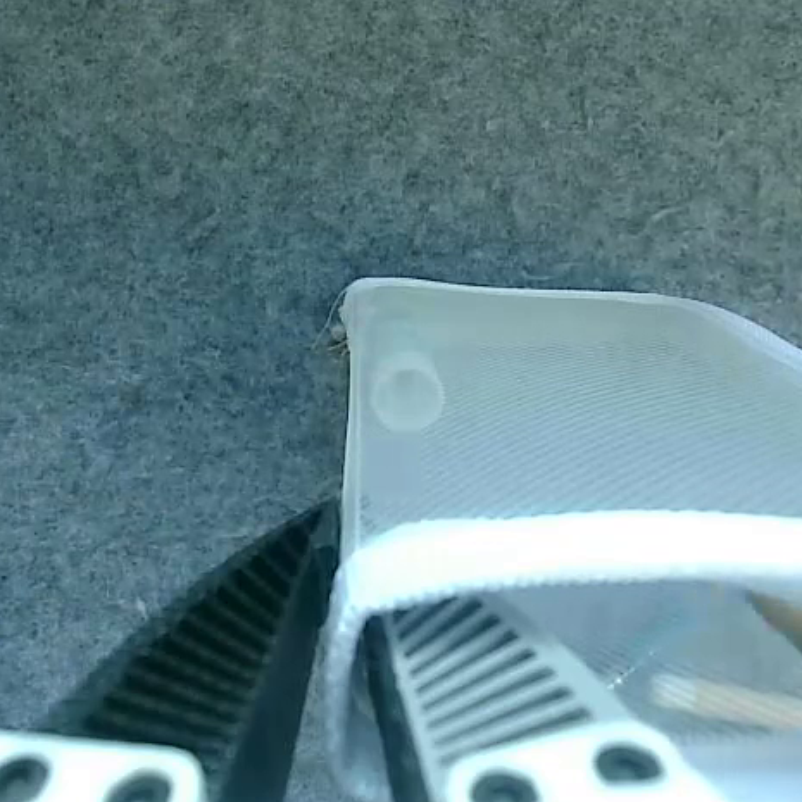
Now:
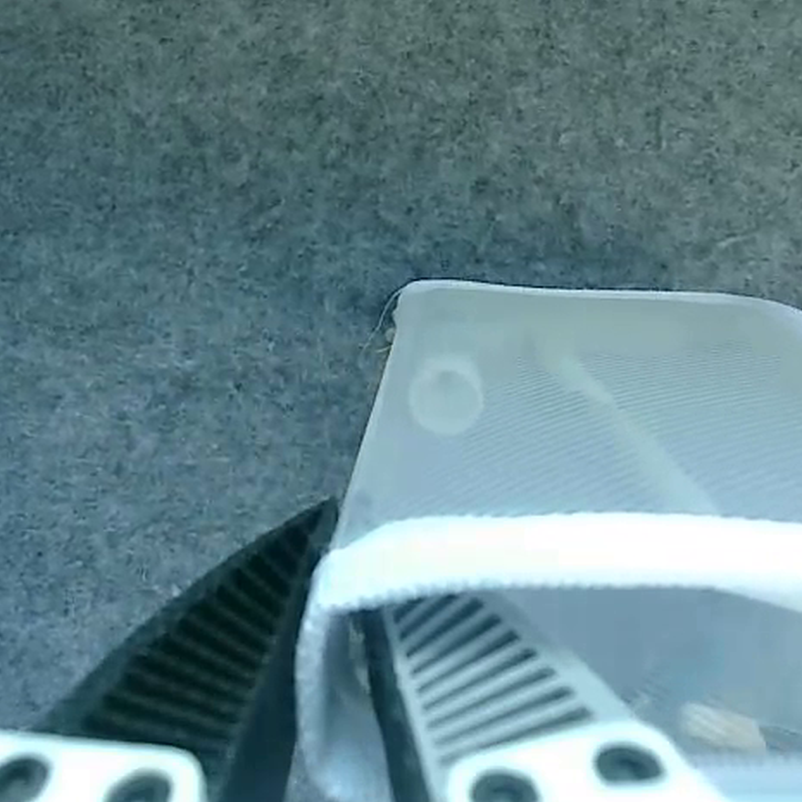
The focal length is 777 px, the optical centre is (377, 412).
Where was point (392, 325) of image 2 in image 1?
[338, 323]
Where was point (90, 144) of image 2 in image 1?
[23, 169]
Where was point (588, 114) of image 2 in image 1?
[513, 99]
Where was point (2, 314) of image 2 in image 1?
out of view
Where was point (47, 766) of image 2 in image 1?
on the gripper
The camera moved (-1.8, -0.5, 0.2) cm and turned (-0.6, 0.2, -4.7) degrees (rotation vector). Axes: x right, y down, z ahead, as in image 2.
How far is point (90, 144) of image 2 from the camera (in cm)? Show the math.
Same point in image 1: (23, 169)
Lens distortion: small
Corrected for the turn = (23, 169) rotated by (0.6, -0.2, 4.7) degrees = (40, 131)
Disparity in x = 40 - 90 = -50 px
Pixels from centre = 40 - 377 = -337 px
Depth = (focal length · move right - pixels from centre · move ahead) / disparity = (777 · (-1.8) - (-337) · 0.2) / (-50) = (-1398.6 - (-67.4)) / (-50) = -1331.2 / (-50) = 26.6 cm
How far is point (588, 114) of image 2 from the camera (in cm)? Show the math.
Same point in image 1: (513, 99)
Lens distortion: small
Corrected for the turn = (513, 99) rotated by (0.6, -0.2, 4.7) degrees = (536, 102)
Disparity in x = 536 - 588 = -52 px
Pixels from centre = 536 - 377 = 159 px
Depth = (focal length · move right - pixels from centre · move ahead) / disparity = (777 · (-1.8) - 159 · 0.2) / (-52) = (-1398.6 - 31.8) / (-52) = -1430.4 / (-52) = 27.5 cm
